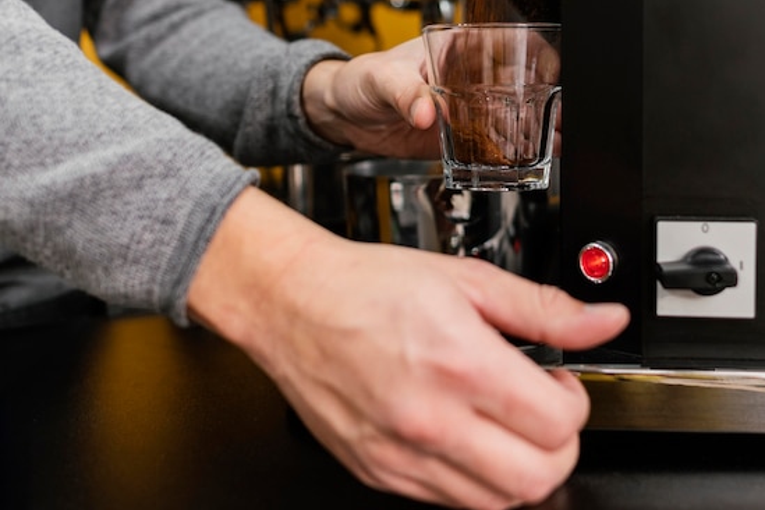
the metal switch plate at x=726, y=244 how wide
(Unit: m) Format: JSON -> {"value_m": 0.052}
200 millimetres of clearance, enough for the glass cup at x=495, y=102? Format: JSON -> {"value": true}
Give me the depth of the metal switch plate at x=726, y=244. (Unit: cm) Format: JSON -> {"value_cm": 67.5}
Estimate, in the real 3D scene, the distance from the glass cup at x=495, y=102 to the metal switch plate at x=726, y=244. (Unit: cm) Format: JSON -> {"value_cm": 14.1}
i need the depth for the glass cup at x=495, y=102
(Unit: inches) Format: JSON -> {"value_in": 28.5}
